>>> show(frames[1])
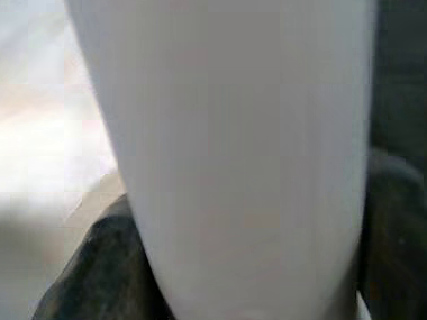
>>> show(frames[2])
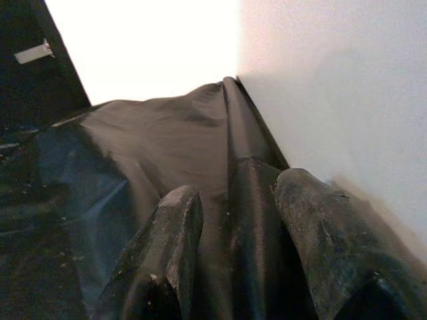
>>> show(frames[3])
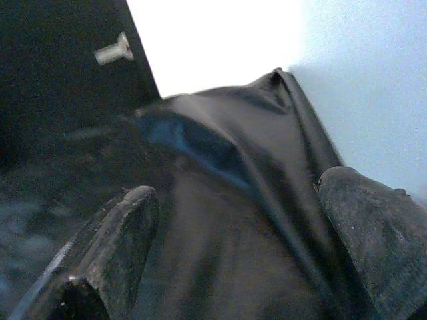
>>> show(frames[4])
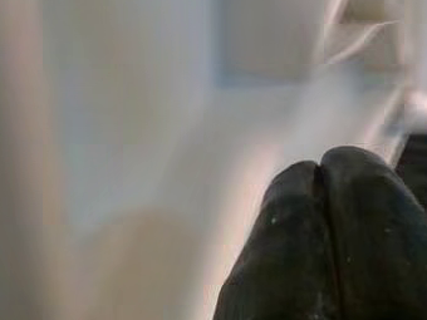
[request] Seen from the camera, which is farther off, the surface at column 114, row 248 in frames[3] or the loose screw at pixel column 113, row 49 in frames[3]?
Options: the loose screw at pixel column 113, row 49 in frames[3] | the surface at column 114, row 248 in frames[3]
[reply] the loose screw at pixel column 113, row 49 in frames[3]
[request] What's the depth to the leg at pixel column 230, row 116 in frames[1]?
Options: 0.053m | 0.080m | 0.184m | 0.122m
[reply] 0.053m
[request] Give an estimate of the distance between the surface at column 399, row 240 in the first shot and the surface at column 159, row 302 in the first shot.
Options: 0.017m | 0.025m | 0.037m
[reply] 0.037m
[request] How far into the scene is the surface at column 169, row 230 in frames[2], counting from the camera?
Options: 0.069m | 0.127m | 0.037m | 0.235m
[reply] 0.069m
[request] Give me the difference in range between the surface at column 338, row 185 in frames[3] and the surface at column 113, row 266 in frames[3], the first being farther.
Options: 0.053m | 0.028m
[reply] 0.028m
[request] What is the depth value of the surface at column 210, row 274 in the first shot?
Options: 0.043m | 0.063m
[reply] 0.063m
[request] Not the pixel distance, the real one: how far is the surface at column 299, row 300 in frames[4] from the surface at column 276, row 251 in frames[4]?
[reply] 0.007m
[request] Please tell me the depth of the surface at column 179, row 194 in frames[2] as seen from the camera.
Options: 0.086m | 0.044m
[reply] 0.086m
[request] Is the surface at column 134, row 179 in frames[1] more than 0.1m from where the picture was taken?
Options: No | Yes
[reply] No
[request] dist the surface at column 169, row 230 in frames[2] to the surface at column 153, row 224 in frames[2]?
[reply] 0.005m
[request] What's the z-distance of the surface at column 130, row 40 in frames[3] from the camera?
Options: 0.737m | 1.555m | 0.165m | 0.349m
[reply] 0.737m
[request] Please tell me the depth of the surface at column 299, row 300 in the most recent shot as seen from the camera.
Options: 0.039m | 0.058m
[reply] 0.058m
